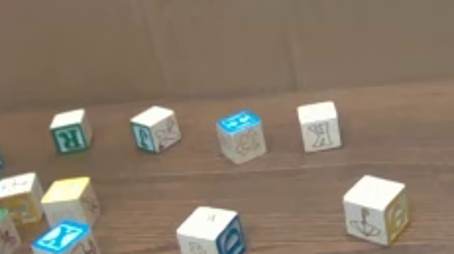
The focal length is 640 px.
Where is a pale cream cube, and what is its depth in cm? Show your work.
Pixel: (71, 203)
Opposite edges: (42, 200), (97, 200)
Size in pixels = 97 - 42 = 55 px
True size ~ 4.0 cm
Depth = focal length * true size / size in pixels = 640 * 4.0 / 55 = 46.5 cm
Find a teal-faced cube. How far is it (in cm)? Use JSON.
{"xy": [71, 127], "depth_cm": 59.9}
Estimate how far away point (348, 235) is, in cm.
41.9
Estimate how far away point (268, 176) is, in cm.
50.8
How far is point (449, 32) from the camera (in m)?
0.590
